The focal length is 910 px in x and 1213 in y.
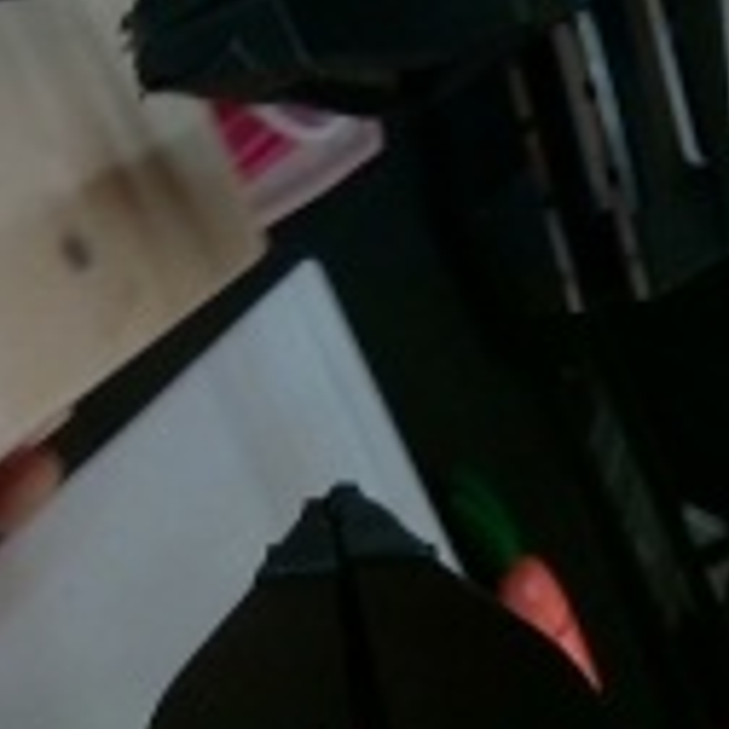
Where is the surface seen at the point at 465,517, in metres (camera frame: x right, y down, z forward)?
(0.056, 0.065, 0.508)

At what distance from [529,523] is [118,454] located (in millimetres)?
339

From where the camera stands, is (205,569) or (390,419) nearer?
(205,569)

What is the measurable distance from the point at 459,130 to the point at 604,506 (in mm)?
240

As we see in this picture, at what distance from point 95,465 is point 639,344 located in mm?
633

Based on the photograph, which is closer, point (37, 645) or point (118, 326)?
point (118, 326)

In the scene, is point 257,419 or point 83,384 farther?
point 257,419

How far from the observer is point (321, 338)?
1.538 feet

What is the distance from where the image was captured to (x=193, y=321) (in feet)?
1.298

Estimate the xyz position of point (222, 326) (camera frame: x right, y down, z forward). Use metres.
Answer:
(-0.065, -0.013, 0.410)

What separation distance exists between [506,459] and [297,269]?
20.1 centimetres

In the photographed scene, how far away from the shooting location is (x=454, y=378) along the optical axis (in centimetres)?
57.9

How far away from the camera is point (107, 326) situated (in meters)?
0.201

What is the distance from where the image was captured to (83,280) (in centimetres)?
19.8

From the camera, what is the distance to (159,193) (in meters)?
0.228

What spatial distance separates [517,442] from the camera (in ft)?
2.063

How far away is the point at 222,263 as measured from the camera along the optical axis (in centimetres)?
24.3

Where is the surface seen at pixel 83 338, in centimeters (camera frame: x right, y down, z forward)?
(-6.1, -0.4, 19.4)

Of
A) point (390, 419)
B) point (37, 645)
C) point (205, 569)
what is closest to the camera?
point (37, 645)

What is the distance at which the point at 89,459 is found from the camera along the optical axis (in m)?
0.328

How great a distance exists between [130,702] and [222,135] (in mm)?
148

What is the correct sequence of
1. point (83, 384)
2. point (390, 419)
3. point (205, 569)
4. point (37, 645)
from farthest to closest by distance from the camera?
point (390, 419), point (205, 569), point (37, 645), point (83, 384)

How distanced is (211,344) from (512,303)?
1.031ft
